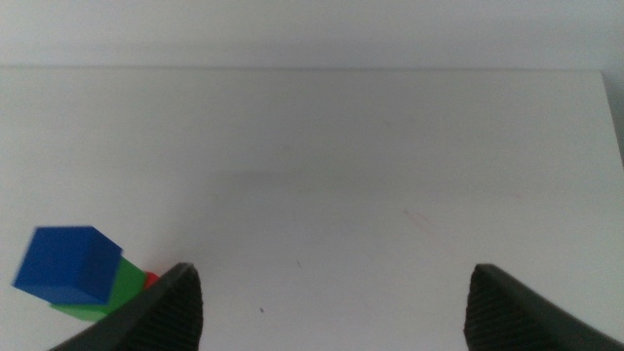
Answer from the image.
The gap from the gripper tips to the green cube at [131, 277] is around 35 cm.
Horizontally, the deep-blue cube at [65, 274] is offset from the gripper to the left.
